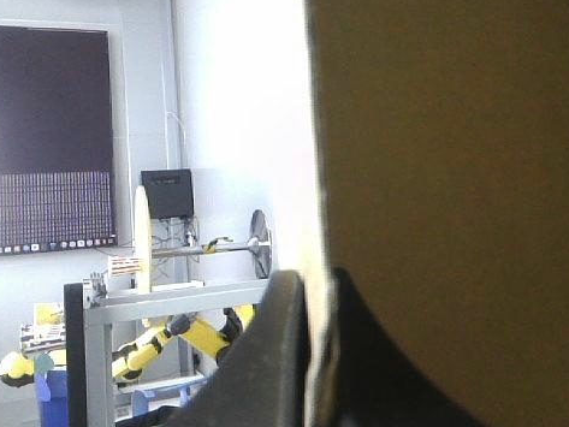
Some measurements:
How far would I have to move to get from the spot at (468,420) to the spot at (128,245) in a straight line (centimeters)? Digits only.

650

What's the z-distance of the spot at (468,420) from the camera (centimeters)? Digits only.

7

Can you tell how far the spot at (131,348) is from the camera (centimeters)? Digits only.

364

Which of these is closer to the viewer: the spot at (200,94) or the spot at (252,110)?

spot at (252,110)

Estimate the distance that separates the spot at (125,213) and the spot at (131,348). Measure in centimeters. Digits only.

290

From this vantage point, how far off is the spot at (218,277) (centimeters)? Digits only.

553

